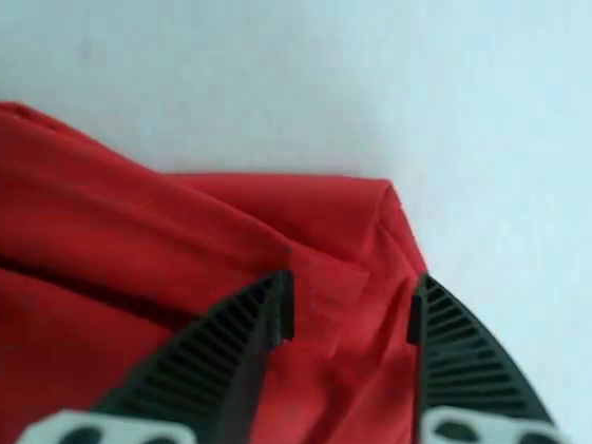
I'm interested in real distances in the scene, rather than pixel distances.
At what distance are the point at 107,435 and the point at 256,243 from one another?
0.066m

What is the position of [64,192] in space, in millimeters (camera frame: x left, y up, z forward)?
(60, 8, 128)

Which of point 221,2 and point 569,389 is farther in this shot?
point 569,389

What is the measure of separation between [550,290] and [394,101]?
7.5 cm

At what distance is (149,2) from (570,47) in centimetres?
11.2

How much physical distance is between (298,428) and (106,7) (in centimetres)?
12.8

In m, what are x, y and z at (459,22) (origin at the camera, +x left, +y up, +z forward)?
(-0.043, 0.052, 0.123)

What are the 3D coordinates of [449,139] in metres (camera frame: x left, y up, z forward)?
(-0.043, 0.023, 0.131)

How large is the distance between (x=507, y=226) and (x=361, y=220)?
0.148 feet

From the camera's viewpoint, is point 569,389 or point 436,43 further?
point 569,389

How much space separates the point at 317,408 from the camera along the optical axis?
13.9cm

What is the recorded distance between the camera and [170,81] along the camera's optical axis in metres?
0.132

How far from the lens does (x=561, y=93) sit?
0.126 meters

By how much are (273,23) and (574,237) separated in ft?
0.345

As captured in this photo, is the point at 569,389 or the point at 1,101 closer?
the point at 1,101

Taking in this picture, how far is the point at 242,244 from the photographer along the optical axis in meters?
0.132

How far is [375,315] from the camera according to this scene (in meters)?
0.135

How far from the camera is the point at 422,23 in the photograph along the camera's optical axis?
124mm

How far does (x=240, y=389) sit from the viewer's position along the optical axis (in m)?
0.097

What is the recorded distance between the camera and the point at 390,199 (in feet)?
0.433

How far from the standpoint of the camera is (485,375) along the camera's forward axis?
8.8cm
